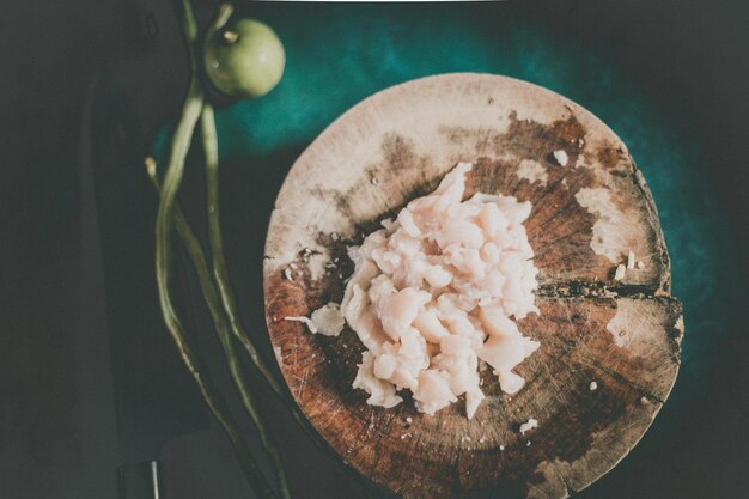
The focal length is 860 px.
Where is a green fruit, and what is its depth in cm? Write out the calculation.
Pixel: (244, 59)
Opposite edges: (204, 60), (285, 58)
Size in the image = sqrt((285 - 204)**2 + (60 - 58)**2) = 81 px
Physical size ~ 5.0 cm
Depth = focal length * physical size / size in the image = 860 * 5.0 / 81 = 53.1 cm
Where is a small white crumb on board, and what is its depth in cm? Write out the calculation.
Pixel: (323, 320)
Opposite edges: (284, 318), (345, 321)
Size in the image = sqrt((345 - 284)**2 + (321 - 318)**2) = 61 px
Physical size ~ 3.6 cm
Depth = focal length * physical size / size in the image = 860 * 3.6 / 61 = 50.8 cm
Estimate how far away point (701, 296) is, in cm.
58.1
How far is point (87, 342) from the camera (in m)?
0.551
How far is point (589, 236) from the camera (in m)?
0.513
